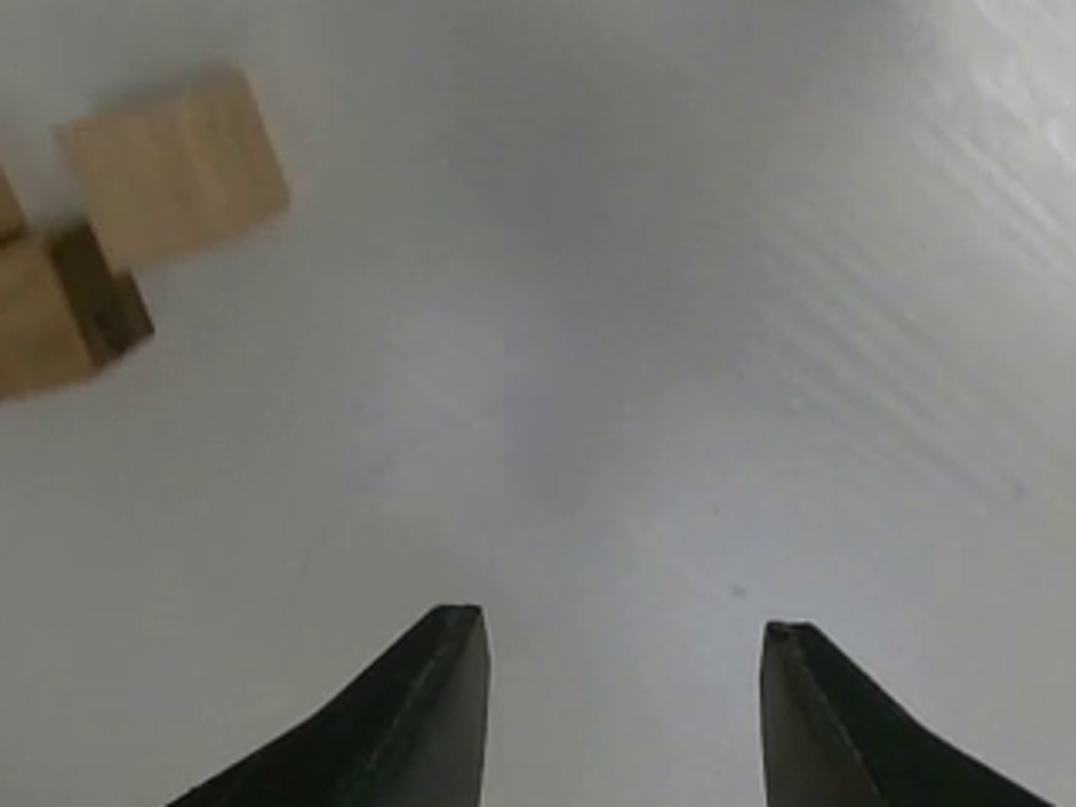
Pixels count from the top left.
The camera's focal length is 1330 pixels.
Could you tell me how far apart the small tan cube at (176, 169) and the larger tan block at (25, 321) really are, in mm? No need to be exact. approx 48 millimeters
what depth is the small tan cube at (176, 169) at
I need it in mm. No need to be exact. The depth is 253 millimeters.
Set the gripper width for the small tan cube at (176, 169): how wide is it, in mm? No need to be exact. I'd put it at 38 millimeters.
